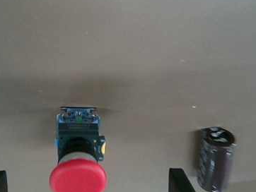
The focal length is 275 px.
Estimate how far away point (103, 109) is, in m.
0.253
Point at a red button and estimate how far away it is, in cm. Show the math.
Position in the image: (78, 179)
Endpoints: (50, 179), (106, 179)
Size in pixels = 106 - 50 = 56 px
Actual size ≈ 3.9 cm
Depth = focal length · actual size / size in pixels = 275 · 3.9 / 56 = 19.2 cm
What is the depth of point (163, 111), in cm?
26.2
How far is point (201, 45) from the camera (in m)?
0.237
